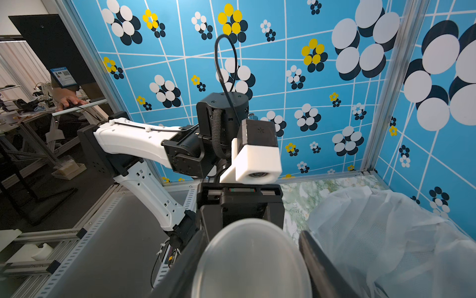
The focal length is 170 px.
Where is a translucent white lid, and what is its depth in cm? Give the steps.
Position in the image: (252, 263)
Opposite edges: (200, 258), (302, 258)
Size in the image = 302 - 200 = 102 px
Physical size ~ 4.8 cm
Distance from the camera = focal length * physical size / size in the image = 170 * 4.8 / 102 = 8.0 cm
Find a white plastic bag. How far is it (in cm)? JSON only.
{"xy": [399, 251], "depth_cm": 33.3}
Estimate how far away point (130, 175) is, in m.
0.403
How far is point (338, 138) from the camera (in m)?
0.705
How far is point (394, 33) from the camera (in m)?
0.519
